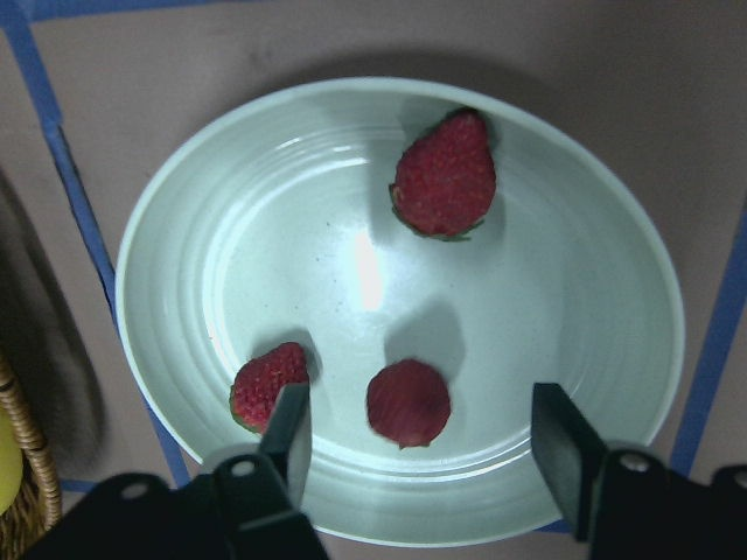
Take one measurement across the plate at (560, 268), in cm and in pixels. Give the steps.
True size ≈ 15.2 cm
Opposite edges: (158, 170), (633, 441)
Size in pixels = √((633 − 158)² + (441 − 170)²) = 547 px
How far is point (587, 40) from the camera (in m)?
0.155
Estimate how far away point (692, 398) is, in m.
0.214
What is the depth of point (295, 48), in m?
0.167
